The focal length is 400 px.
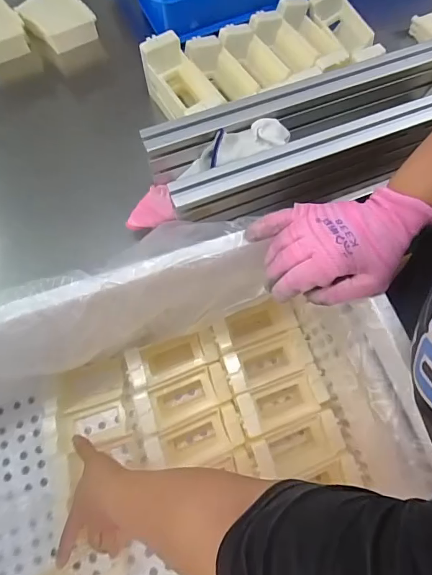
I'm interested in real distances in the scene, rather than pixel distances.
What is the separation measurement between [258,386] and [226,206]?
0.27 m

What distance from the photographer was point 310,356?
56.6 cm

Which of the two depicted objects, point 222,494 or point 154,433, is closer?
point 222,494

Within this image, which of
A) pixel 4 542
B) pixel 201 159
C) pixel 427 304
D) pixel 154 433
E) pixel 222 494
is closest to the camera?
pixel 427 304

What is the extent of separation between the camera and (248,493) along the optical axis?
1.103ft

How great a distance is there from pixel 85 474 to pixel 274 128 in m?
0.43

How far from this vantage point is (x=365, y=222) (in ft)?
1.10

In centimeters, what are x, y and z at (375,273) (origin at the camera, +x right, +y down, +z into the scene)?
(13.3, -1.4, 33.2)

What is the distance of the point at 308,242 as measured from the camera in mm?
335

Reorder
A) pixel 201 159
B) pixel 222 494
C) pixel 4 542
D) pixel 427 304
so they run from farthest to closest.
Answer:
pixel 4 542 > pixel 201 159 > pixel 222 494 > pixel 427 304

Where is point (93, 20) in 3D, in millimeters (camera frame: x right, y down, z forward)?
(-193, -421, 577)

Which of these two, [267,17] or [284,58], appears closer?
[267,17]

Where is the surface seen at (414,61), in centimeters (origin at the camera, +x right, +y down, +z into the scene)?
(24.2, -27.5, 44.5)

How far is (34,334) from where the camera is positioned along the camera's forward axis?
36.8cm

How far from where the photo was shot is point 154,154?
1.345 feet

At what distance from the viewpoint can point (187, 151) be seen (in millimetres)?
428

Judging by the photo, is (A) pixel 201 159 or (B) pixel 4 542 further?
(B) pixel 4 542

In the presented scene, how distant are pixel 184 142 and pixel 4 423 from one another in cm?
48.1

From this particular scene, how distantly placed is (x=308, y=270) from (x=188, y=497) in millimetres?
203

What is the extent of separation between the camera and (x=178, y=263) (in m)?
0.36

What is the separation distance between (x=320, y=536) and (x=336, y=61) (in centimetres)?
55.2

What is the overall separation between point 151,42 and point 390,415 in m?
0.49

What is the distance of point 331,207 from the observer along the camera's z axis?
35.5 centimetres
